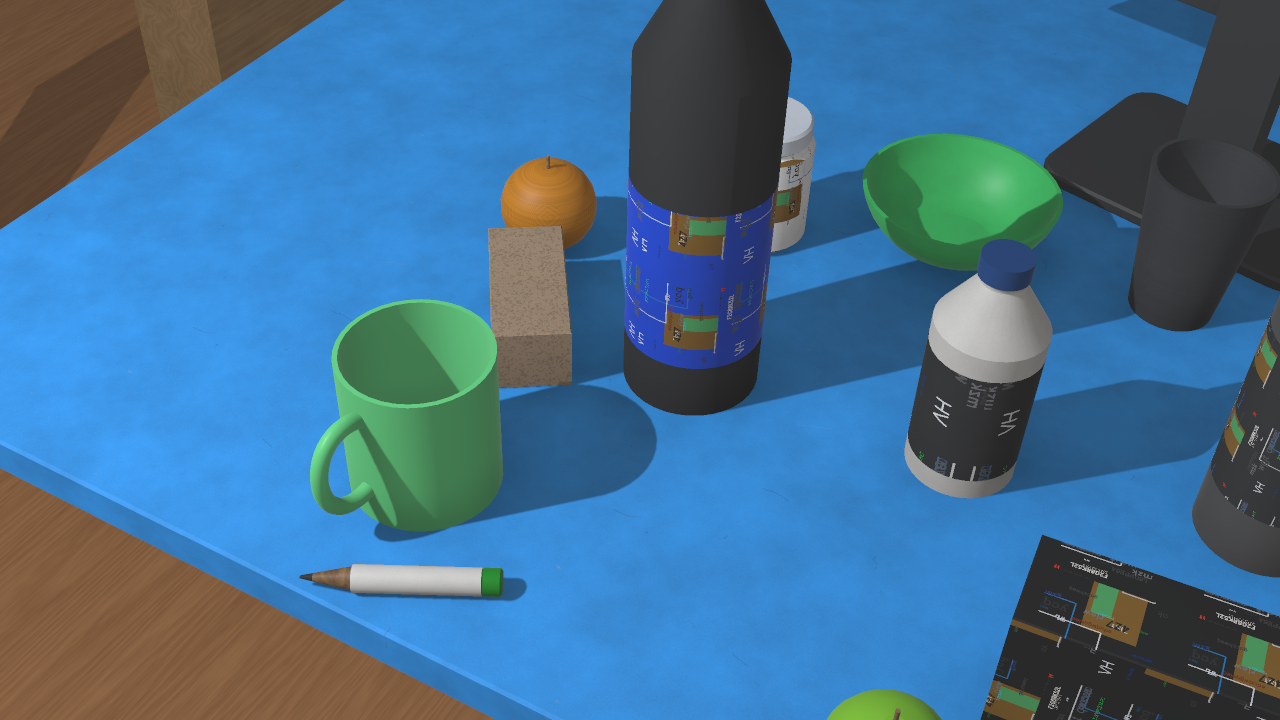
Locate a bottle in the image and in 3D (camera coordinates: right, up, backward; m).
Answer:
(979, 376), at (0.189, -0.009, -0.816)

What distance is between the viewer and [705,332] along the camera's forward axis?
2.889 feet

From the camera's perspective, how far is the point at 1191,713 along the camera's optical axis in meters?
0.672

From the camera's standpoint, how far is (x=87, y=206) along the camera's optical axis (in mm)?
1073

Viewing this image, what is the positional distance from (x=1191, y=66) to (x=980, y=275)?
1.923ft

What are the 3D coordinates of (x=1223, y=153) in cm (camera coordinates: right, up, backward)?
(38.9, 13.8, -97.8)

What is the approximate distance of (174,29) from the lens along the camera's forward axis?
199.1 cm

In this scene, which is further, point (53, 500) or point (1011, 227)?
point (53, 500)

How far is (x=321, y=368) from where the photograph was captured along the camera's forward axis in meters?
0.950

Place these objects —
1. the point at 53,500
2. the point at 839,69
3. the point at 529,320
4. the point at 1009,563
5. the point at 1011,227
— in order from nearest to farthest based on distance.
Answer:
the point at 1009,563 < the point at 529,320 < the point at 1011,227 < the point at 839,69 < the point at 53,500

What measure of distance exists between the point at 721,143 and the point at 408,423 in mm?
226

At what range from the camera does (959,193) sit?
1.097 m

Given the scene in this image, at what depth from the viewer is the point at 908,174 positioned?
1.092 m

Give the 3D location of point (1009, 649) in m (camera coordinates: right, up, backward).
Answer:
(0.176, -0.138, -0.699)

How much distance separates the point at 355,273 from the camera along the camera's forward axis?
102.4 centimetres

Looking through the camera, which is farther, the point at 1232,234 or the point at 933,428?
the point at 1232,234

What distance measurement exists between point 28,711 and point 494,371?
1.019m

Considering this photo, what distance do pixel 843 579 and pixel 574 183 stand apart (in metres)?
0.347

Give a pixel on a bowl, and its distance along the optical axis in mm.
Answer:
(958, 197), 1097 mm
